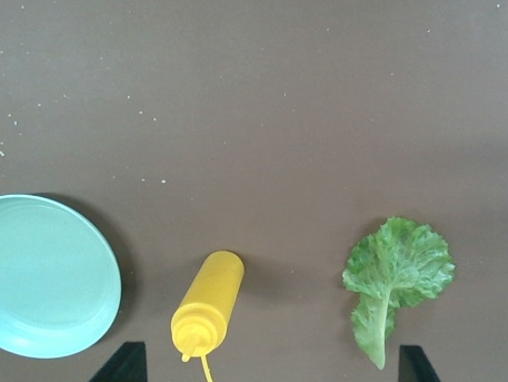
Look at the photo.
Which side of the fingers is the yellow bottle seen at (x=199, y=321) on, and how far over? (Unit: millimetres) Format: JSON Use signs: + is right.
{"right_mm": -74}
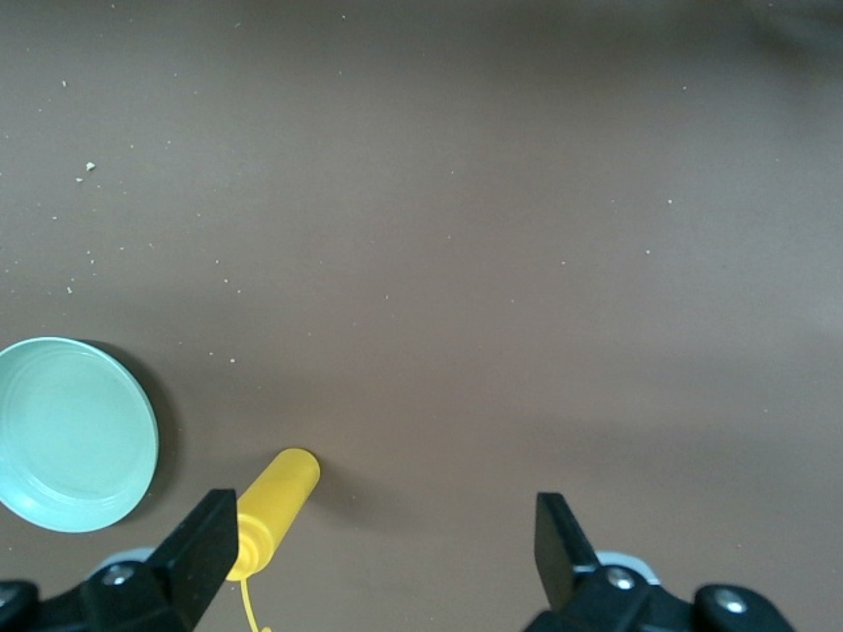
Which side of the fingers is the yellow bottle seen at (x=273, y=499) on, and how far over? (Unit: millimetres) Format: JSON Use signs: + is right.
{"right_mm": -109}
